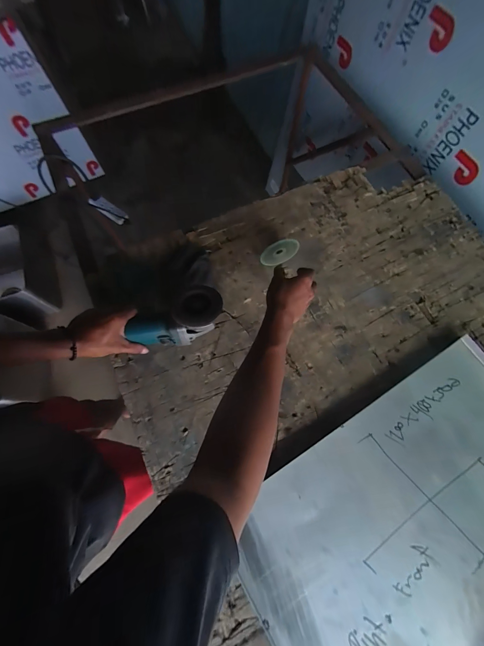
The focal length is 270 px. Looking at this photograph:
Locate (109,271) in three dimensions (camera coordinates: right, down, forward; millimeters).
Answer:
(-316, -122, 645)

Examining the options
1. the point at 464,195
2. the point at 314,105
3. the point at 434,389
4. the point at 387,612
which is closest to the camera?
the point at 387,612

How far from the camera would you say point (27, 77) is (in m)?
1.166

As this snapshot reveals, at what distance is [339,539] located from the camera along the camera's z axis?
46.7 centimetres

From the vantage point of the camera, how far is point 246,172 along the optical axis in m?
1.716

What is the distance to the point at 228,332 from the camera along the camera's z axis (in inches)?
23.35

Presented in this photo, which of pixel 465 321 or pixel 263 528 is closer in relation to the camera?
pixel 263 528

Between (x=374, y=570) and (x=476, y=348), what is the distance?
46.9cm

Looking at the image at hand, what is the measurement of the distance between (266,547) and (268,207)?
71.5 centimetres

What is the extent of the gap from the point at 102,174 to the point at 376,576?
209.3 centimetres

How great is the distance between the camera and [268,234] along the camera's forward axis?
67.3 centimetres

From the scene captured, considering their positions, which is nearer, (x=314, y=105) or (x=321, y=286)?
(x=321, y=286)

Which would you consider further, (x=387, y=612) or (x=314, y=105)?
(x=314, y=105)

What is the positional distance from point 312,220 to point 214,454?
1.979 feet

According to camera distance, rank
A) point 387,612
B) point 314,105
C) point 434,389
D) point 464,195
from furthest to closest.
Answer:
point 314,105
point 464,195
point 434,389
point 387,612

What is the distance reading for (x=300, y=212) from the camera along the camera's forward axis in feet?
2.269

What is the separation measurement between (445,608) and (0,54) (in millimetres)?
2093

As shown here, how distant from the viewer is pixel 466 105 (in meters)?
0.711

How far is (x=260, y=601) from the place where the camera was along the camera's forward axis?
0.435 meters

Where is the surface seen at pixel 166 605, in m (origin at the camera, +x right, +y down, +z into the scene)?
(-0.045, 0.167, 0.160)

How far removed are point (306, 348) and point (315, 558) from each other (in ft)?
1.202

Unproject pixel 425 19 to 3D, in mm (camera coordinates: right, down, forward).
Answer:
(483, -798, 710)

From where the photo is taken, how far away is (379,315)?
1.997ft
